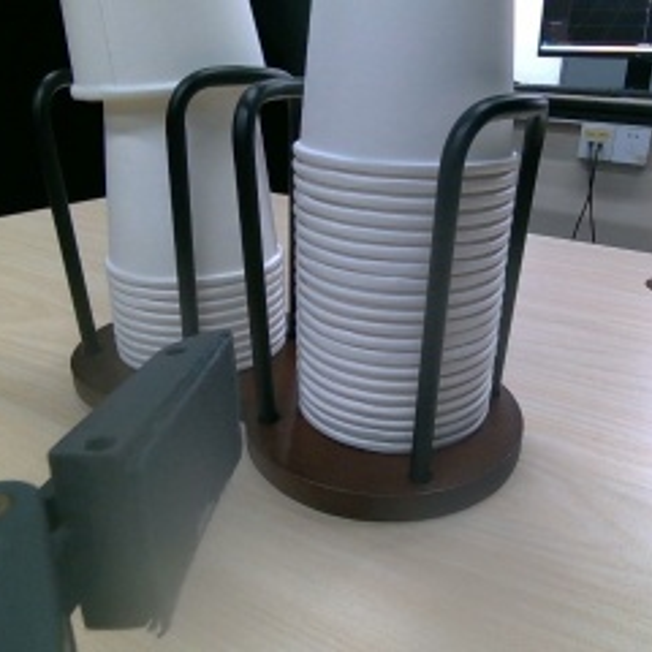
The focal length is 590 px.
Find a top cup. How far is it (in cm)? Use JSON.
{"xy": [408, 61], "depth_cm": 16.0}
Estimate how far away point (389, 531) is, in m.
0.19
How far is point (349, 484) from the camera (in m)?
0.19
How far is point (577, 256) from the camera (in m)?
0.48
